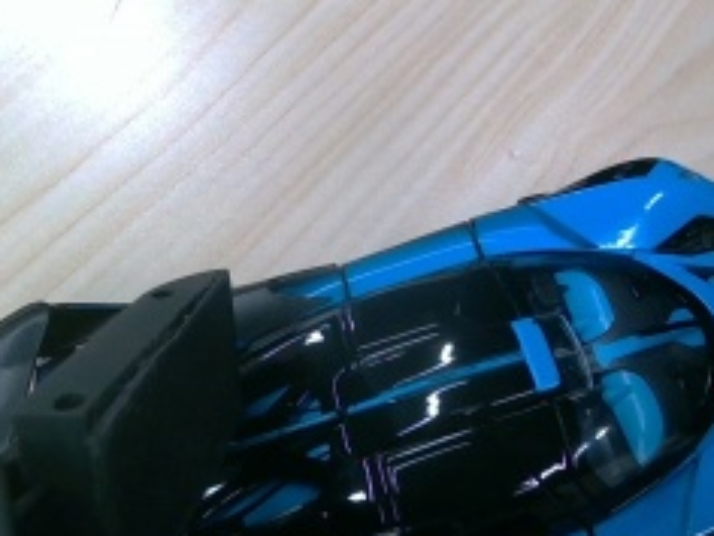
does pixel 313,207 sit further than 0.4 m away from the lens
no
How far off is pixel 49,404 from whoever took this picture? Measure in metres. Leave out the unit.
0.064
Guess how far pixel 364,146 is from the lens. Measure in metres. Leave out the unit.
0.160
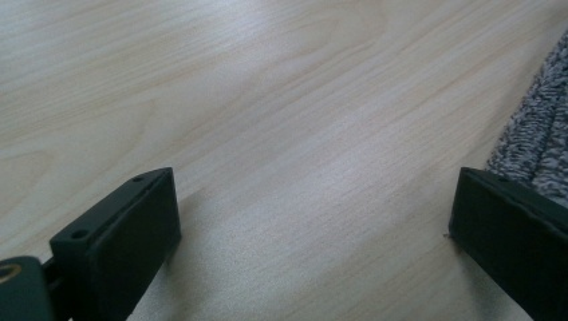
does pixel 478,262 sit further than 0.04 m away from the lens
yes
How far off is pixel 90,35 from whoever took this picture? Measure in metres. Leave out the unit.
0.143
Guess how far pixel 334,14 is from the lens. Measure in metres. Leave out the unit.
0.150
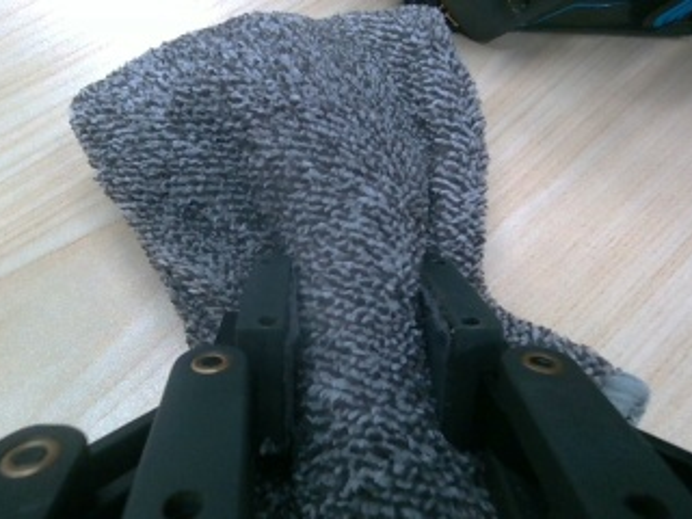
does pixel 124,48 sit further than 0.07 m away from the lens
yes
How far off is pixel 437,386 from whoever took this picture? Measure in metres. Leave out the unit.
0.073
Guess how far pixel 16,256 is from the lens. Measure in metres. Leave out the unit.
0.118
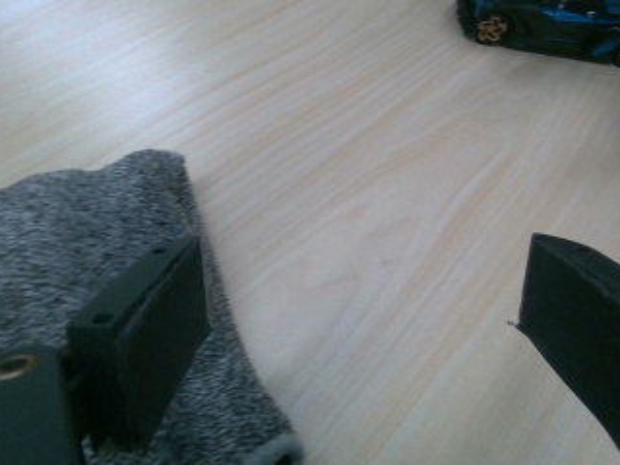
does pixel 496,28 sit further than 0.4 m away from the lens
no
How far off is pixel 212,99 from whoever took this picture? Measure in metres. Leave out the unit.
0.232
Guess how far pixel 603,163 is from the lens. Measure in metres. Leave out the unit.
0.216
